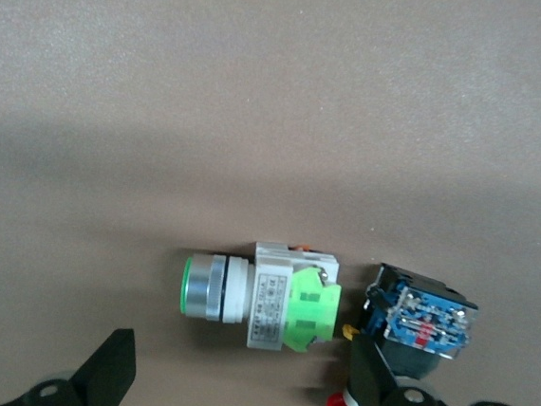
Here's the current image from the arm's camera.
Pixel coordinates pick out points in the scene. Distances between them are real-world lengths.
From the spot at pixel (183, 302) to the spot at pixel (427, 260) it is 0.110 m.
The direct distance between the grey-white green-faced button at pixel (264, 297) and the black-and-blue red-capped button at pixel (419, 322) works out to 0.062 m.
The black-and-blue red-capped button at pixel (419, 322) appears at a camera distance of 0.142 m.
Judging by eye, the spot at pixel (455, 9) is 0.147 m from the camera.
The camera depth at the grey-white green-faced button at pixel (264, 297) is 0.135 m.
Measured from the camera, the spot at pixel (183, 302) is 0.138 m away.
